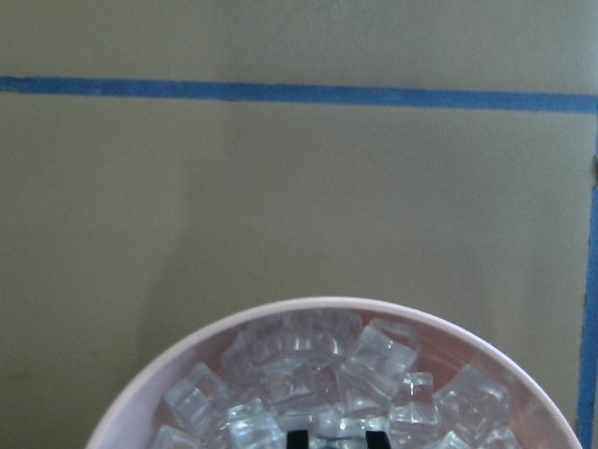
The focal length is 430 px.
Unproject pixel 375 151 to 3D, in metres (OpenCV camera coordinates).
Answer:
(0.045, -0.043, 0.257)

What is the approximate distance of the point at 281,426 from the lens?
0.206 meters

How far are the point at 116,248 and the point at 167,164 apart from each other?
0.060 m

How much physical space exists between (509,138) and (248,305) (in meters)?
0.184

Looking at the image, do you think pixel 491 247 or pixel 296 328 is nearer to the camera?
pixel 296 328

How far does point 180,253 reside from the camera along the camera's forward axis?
0.262m

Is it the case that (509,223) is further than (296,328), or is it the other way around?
(509,223)

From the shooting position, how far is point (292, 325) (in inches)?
8.00

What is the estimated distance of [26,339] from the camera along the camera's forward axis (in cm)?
26.6

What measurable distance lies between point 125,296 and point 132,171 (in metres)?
0.076

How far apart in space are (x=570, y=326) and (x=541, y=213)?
70 mm

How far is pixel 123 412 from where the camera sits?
0.166m

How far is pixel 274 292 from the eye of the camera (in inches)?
10.26

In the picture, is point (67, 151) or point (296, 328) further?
point (67, 151)

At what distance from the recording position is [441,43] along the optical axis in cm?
25.3

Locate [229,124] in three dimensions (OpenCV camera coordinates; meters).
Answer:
(-0.042, -0.059, 0.259)

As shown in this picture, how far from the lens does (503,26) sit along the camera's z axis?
0.827 ft

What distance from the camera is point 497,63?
0.829 ft

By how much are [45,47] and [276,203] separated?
0.169 metres

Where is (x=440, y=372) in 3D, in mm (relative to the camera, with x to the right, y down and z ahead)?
(64, 68, 197)

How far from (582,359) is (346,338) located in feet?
0.523
